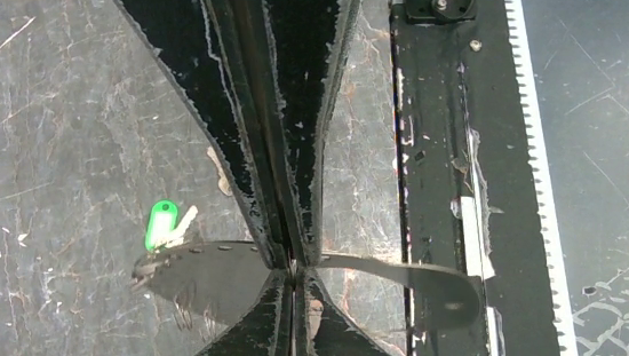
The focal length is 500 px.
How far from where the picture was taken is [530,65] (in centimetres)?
48.4

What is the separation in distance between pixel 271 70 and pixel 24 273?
0.419 m

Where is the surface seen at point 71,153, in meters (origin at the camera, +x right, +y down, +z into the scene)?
(-0.226, -0.022, 0.453)

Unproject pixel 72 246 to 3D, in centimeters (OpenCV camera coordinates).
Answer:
(-21.0, 5.9, 41.7)

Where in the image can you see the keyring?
(202, 278)

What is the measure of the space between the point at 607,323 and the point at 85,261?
430mm

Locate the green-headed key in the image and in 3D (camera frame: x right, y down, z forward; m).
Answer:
[162, 222], at (-0.131, 0.039, 0.422)

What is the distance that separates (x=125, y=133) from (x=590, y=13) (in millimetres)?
469

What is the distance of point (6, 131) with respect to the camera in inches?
18.23

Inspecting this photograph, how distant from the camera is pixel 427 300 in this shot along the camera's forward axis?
39.6 centimetres

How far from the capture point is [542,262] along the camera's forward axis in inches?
16.00

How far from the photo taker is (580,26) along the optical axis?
50.0 centimetres

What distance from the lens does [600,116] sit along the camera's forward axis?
1.512 feet

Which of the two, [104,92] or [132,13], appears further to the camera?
[104,92]

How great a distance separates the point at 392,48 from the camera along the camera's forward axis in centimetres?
49.8

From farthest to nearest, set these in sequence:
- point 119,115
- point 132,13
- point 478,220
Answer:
point 119,115 → point 478,220 → point 132,13

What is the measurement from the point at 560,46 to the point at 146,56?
405 mm

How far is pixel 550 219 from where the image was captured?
0.422 meters
